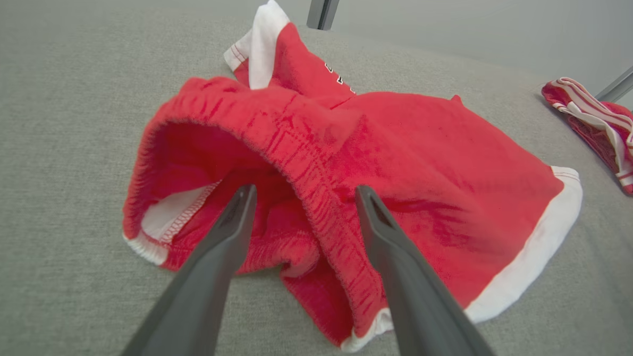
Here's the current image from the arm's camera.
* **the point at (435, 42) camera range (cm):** 69.8
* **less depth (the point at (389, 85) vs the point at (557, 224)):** point at (557, 224)
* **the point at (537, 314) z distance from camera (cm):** 17.9
